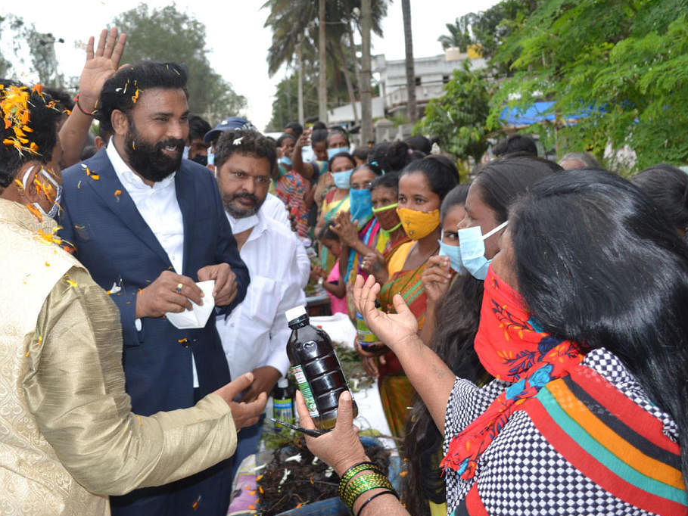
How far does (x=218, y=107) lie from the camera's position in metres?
40.8

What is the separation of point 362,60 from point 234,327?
15.2 m

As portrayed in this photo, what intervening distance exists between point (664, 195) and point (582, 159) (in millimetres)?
999

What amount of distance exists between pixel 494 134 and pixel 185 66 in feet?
35.6

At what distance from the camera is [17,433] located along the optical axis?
156 centimetres

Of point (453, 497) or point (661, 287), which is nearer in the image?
point (661, 287)

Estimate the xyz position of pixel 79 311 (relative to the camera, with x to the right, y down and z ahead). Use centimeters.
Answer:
(-68, 14, 158)

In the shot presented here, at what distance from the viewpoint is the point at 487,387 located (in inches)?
68.6

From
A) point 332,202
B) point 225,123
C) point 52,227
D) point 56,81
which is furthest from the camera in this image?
point 56,81

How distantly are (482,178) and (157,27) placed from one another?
104 ft

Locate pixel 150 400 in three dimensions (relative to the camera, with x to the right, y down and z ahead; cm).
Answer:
(-81, 60, 258)

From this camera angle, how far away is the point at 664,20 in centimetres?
437

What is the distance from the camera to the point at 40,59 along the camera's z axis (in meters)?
13.6

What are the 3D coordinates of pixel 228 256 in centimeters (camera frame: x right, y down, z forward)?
(-57, -1, 306)

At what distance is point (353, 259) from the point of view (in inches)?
203

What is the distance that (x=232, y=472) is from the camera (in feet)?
10.7

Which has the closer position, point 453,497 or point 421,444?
point 453,497

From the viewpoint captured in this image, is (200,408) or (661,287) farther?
(200,408)

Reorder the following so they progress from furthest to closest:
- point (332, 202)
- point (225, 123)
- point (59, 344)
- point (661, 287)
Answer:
point (332, 202) → point (225, 123) → point (59, 344) → point (661, 287)

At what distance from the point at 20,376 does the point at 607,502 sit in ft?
4.42

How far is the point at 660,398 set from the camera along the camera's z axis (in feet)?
4.17

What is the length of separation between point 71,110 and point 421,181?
2.05 meters

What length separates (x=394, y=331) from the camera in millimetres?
2144
